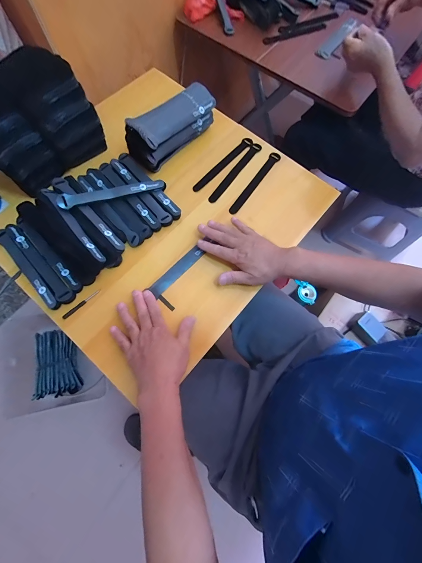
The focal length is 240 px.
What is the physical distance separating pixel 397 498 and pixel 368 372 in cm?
14.3

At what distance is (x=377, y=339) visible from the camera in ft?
2.19

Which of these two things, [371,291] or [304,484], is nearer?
[304,484]

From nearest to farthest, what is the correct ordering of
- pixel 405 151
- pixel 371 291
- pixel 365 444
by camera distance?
1. pixel 365 444
2. pixel 371 291
3. pixel 405 151

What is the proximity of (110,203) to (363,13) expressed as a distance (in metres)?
0.92

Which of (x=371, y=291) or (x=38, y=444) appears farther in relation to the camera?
(x=38, y=444)

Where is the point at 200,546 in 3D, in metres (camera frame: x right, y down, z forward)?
(-0.012, 0.298, 0.273)

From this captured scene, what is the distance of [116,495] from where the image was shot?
81.4 centimetres

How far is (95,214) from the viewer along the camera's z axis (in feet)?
1.53

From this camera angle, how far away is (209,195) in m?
0.53

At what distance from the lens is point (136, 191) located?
489mm

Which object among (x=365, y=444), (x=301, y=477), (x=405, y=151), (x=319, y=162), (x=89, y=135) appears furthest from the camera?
(x=319, y=162)

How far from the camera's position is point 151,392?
13.58 inches

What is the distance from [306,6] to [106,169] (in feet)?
2.48

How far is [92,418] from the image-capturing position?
2.751ft

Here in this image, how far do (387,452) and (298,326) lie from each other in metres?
0.36

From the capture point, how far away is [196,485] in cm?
31.2

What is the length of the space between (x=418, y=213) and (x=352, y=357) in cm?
70.5

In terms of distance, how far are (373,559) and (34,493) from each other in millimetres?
1019

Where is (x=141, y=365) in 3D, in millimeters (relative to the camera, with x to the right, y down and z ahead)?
(-107, 131, 377)

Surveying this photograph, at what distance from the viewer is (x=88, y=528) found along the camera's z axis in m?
0.77

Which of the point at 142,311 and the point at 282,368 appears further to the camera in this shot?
the point at 282,368

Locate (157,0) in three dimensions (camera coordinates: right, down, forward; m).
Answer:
(-0.137, -0.715, 0.616)
